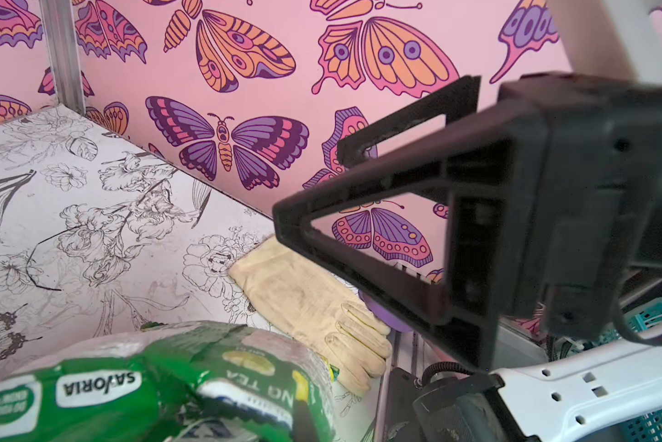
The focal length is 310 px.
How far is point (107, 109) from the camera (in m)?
0.631
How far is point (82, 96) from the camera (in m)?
0.634
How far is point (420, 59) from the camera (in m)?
0.399
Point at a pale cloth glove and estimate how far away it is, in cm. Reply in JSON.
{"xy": [301, 299], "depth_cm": 45.4}
